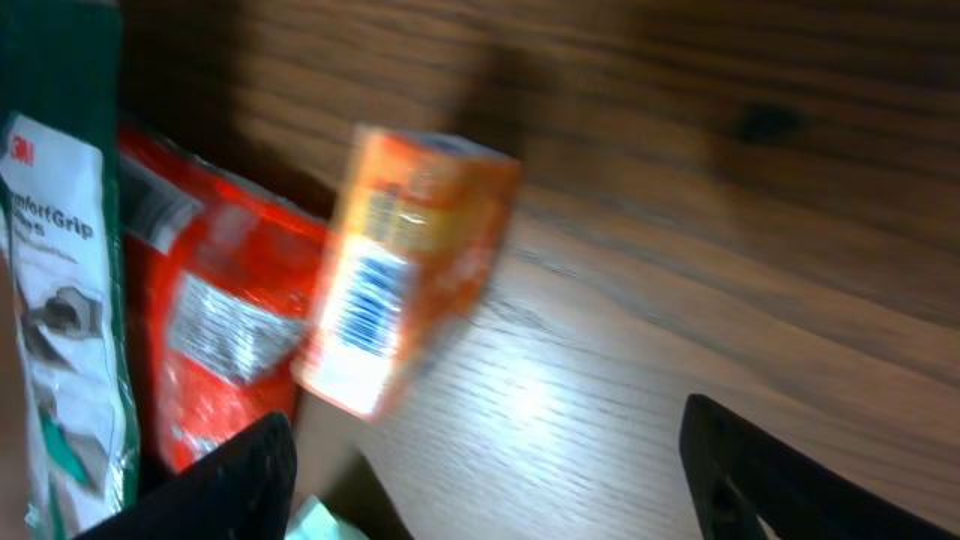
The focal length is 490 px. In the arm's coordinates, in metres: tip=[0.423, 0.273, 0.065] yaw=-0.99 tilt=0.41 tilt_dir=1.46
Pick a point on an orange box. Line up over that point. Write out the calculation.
Orange box: at (428, 195)
Spot straight below the gripper: (545, 337)
Error right in the picture: about -0.018 m
Error up in the picture: about 0.048 m
Picture right, in the arm's axes = (cos(yaw), sin(yaw)) = (cos(-0.99), sin(-0.99)) = (0.549, -0.836)
Picture up, in the arm's axes = (-sin(yaw), cos(yaw)) = (0.836, 0.549)
Move = error right * picture right + error up * picture up = -0.018 * (0.549, -0.836) + 0.048 * (0.836, 0.549) = (0.030, 0.041) m
New position = tip + move = (0.423, 0.273) + (0.030, 0.041) = (0.453, 0.314) m
Distance to move = sqrt(0.030^2 + 0.041^2) = 0.051 m
Lined up before moving (within 0.02 m)? 0.051 >= 0.02, so no
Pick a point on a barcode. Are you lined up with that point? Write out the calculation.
Barcode: at (158, 209)
Spot straight below the gripper: (545, 337)
Error right in the picture: about -0.127 m
Error up in the picture: about 0.042 m
Picture right, in the arm's axes = (cos(yaw), sin(yaw)) = (cos(-0.99), sin(-0.99)) = (0.549, -0.836)
Picture up, in the arm's axes = (-sin(yaw), cos(yaw)) = (0.836, 0.549)
Move = error right * picture right + error up * picture up = -0.127 * (0.549, -0.836) + 0.042 * (0.836, 0.549) = (-0.035, 0.129) m
New position = tip + move = (0.423, 0.273) + (-0.035, 0.129) = (0.388, 0.402) m
Distance to move = sqrt((-0.035)^2 + 0.129^2) = 0.134 m
Lined up (within 0.02 m)? 0.134 >= 0.02, so no
